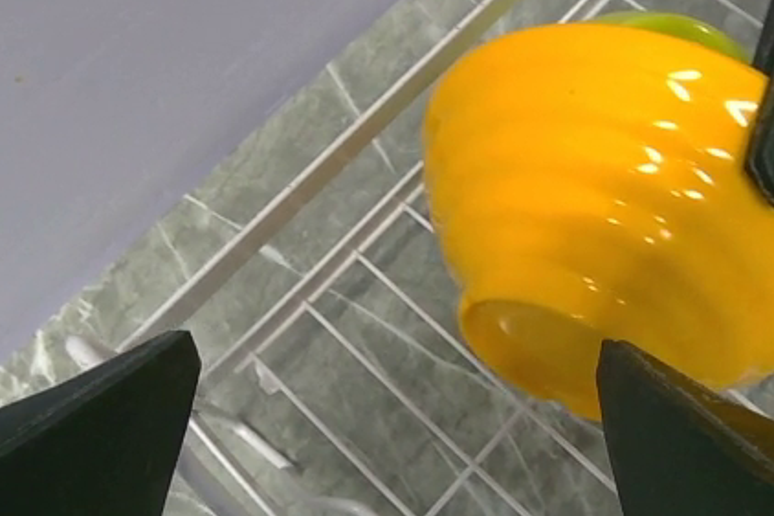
if the hand moves 0.04 meters straight ahead, does it still fall short of the orange bowl at 646,245
(yes/no)
Answer:
no
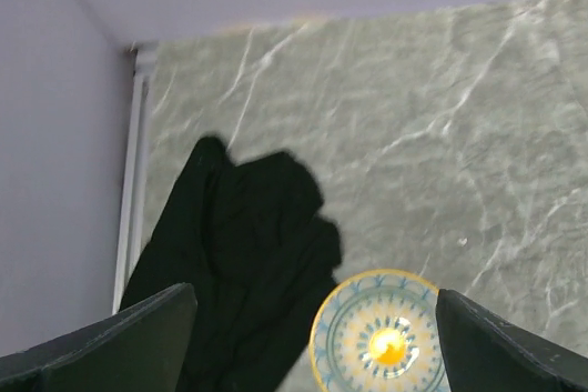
if the hand moves 0.06 meters straight ahead, does it still fall short of the black patch like dark cloth at 244,275
(yes/no)
Answer:
yes
